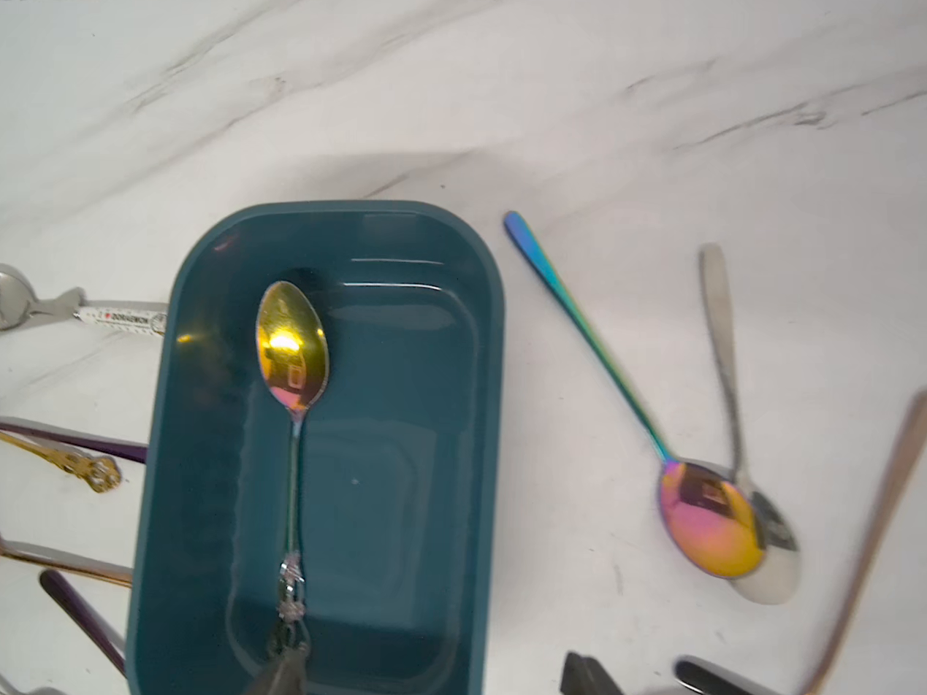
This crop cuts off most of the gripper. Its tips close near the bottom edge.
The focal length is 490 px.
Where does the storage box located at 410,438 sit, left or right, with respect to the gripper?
Easy: left.
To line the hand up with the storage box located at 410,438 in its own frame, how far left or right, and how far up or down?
Shift 1.4 cm left and 5.2 cm down.
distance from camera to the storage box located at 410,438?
Depth: 27.7 cm.
